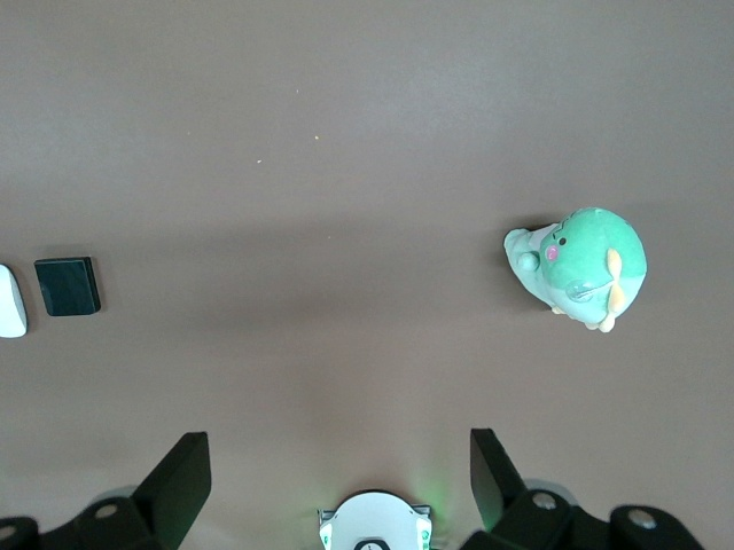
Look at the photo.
* **foreground pick, point (491, 444) vs point (411, 368):** point (491, 444)
* **3D distance between point (399, 17) and point (98, 232):** 0.497 m
* **viewer distance to point (399, 17):** 0.540 m
